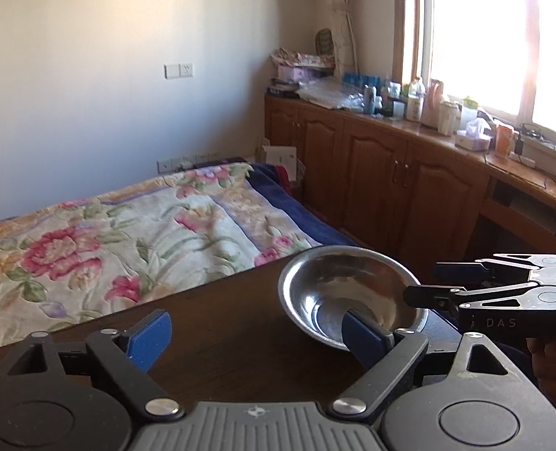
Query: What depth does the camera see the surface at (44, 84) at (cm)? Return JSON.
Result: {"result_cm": 123.5}
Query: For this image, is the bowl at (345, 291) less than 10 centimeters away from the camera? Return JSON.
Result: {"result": false}
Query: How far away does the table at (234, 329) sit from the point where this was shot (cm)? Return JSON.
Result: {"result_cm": 26.0}
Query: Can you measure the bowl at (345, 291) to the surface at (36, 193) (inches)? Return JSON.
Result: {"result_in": 74.3}
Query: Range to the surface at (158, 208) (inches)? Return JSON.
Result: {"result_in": 39.6}
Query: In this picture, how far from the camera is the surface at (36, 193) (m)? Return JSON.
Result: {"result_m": 1.451}
